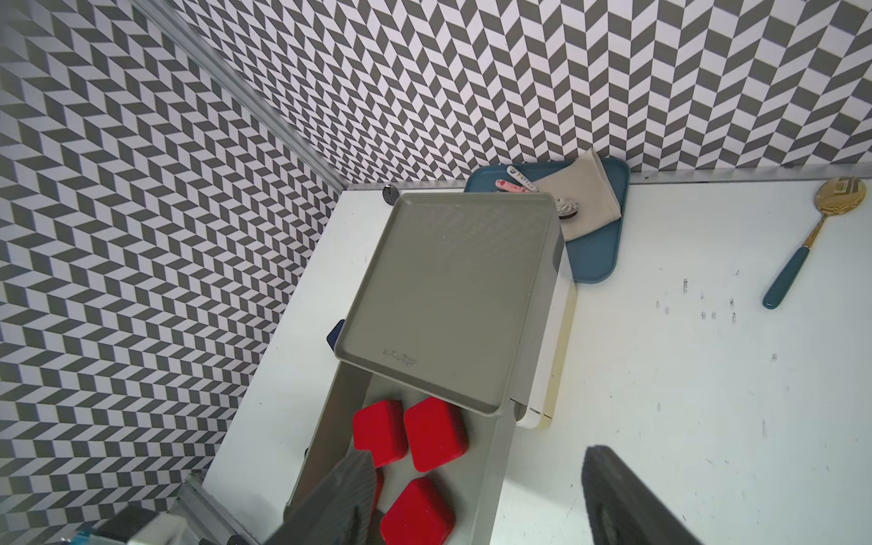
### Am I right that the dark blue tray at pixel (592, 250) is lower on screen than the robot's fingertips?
No

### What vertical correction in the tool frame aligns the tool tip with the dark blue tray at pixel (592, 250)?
8.0 cm down

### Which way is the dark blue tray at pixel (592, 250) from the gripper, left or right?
Right

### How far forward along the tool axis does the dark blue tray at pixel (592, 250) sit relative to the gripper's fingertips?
38.8 cm

